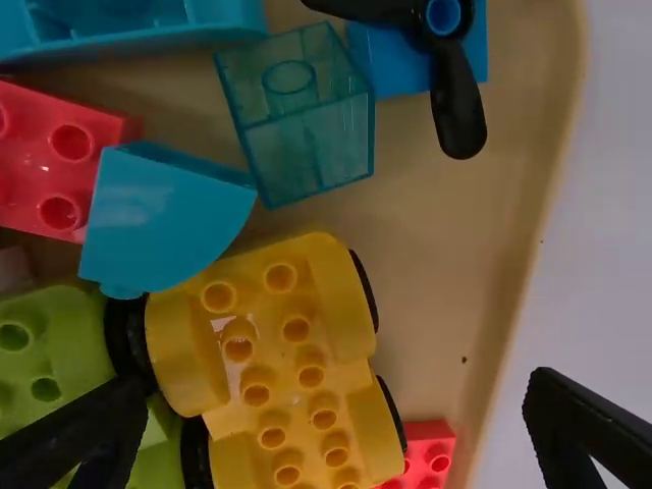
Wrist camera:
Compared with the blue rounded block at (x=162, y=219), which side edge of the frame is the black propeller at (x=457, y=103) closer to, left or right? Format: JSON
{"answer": "right"}
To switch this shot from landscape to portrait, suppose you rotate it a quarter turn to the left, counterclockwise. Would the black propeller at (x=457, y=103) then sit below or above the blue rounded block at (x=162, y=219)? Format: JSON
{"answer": "above"}
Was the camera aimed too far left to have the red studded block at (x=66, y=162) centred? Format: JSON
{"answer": "no"}
